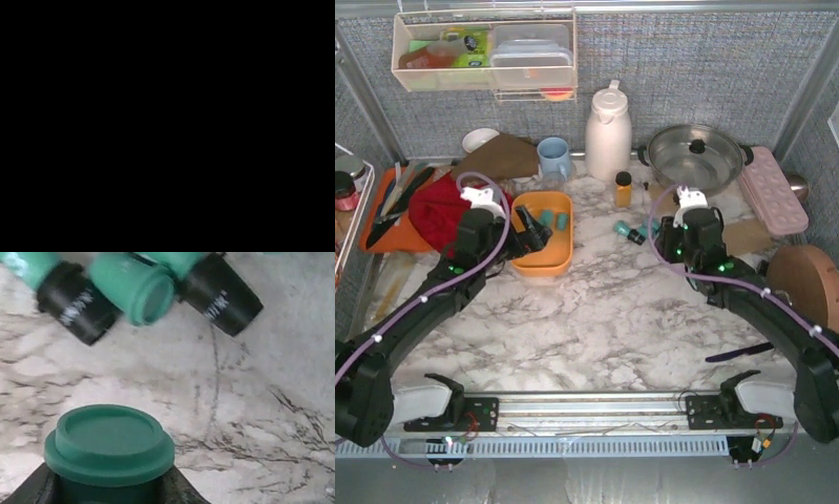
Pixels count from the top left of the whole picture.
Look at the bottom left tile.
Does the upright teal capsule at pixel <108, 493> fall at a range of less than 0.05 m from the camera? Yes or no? No.
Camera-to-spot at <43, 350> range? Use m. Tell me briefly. I'd say 0.284 m.
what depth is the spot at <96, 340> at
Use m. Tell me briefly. About 0.273 m.
